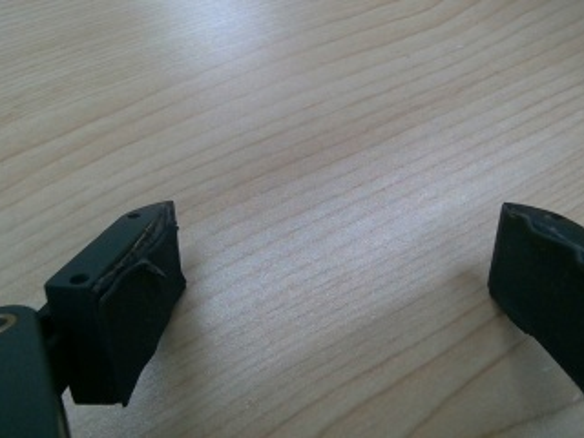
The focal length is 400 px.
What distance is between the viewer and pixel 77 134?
124mm

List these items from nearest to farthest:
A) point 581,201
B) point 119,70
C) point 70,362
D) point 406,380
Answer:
1. point 70,362
2. point 406,380
3. point 581,201
4. point 119,70

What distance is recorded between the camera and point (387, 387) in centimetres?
9.1

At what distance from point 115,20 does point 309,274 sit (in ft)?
0.397

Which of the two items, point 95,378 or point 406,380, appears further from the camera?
point 406,380

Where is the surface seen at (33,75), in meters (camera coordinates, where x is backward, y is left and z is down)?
(-0.135, 0.088, -0.049)

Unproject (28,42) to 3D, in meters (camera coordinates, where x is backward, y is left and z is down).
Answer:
(-0.142, 0.095, -0.063)

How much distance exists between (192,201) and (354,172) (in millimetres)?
48

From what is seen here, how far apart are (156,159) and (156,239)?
5.0 centimetres

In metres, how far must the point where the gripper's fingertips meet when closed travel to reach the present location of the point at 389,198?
0.019

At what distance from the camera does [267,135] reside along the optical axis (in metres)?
0.123

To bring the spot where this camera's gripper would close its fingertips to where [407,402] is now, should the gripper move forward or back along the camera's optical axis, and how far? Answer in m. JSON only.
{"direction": "back", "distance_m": 0.022}

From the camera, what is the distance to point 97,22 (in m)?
0.147

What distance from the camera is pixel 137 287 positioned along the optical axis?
0.226 feet

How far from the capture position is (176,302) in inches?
3.82

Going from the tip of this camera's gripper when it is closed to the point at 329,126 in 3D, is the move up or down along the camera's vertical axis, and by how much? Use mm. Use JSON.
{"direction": "up", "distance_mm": 31}

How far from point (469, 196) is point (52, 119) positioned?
0.429ft

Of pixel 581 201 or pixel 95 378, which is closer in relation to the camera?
pixel 95 378

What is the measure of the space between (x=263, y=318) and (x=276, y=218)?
0.091 feet

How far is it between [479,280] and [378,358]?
34mm

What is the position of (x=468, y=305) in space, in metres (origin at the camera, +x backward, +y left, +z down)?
(-0.099, -0.044, 0.022)

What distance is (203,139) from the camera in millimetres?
122

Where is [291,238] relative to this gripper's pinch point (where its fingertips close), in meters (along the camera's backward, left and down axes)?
(0.004, 0.011, 0.003)

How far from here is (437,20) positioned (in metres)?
0.146

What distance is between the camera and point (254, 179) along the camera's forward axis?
0.380 feet

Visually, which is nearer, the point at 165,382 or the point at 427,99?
the point at 165,382

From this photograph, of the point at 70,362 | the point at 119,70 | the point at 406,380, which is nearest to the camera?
the point at 70,362
